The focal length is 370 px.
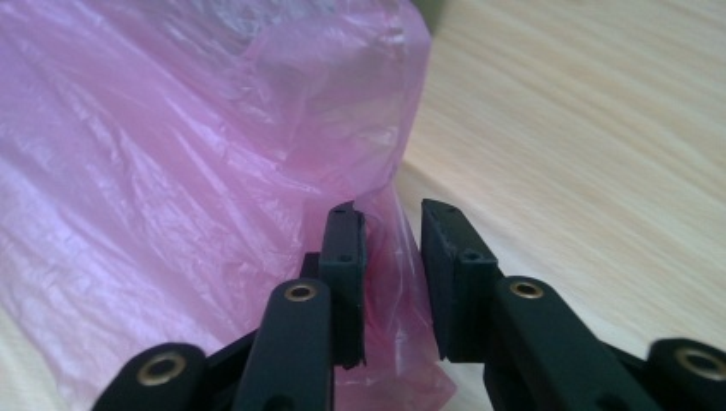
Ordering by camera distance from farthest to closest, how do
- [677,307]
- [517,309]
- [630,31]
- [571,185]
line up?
[630,31], [571,185], [677,307], [517,309]

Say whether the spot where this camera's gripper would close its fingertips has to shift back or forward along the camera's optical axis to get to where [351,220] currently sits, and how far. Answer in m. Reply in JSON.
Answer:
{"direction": "back", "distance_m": 0.024}

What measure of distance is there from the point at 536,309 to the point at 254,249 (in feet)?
0.221

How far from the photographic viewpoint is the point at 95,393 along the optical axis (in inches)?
3.77

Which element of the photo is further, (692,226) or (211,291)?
(692,226)

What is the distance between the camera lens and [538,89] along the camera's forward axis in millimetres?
165

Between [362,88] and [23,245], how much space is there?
11.2 cm

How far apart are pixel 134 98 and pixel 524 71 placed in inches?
6.36

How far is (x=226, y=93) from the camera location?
0.436 ft

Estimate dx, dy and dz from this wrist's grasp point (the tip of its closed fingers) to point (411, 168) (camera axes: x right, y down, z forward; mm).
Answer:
(9, -20, 22)

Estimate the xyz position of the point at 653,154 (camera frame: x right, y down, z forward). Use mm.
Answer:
(116, -20, 148)

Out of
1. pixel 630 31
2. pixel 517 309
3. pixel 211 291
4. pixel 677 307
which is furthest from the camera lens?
pixel 630 31

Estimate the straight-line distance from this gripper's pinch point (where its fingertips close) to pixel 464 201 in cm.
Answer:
3.5

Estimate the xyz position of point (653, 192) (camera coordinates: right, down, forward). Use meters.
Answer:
(0.108, -0.005, 0.138)

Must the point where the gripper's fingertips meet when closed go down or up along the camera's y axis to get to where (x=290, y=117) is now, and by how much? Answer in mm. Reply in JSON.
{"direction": "up", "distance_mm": 37}

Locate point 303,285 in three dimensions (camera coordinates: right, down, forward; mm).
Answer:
(-11, 15, 69)

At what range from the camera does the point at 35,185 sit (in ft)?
0.348

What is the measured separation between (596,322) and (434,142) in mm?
81

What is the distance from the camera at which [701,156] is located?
0.486 feet

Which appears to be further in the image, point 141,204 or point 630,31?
point 630,31

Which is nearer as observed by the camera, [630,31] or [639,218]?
[639,218]

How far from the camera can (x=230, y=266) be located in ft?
0.314

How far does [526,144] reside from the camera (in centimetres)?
14.7

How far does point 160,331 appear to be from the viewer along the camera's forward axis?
8.8 cm

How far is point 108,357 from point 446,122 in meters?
0.137

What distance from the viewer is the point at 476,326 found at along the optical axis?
74 millimetres

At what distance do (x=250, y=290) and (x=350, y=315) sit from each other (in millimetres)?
33
